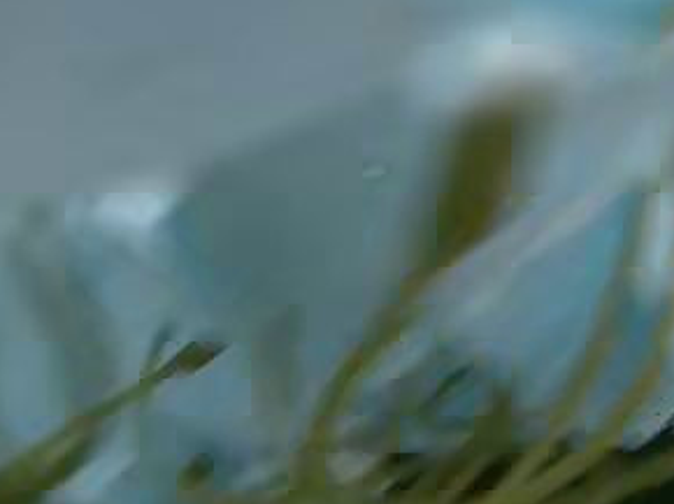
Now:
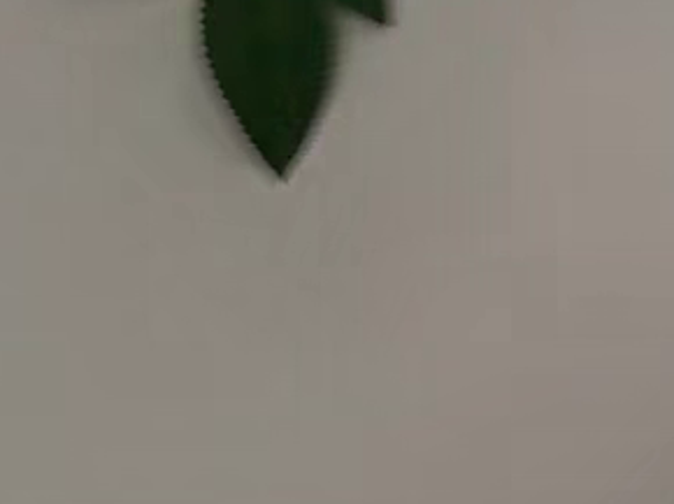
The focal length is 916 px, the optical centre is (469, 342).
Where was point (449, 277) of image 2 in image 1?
out of view
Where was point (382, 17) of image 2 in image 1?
out of view
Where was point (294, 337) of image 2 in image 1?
out of view
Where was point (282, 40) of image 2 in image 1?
out of view
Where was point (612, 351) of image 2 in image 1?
out of view
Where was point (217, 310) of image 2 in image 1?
out of view
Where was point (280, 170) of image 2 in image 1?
out of view
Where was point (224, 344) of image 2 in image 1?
out of view
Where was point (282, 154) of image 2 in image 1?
out of view
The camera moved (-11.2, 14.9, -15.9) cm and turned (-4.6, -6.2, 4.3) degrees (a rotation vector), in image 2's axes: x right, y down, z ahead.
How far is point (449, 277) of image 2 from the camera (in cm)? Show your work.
In image 1: out of view, so can't triangulate
Depth by eye ≈ 29.8 cm
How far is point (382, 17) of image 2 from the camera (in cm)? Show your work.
In image 1: out of view, so can't triangulate
Depth by eye ≈ 30.9 cm
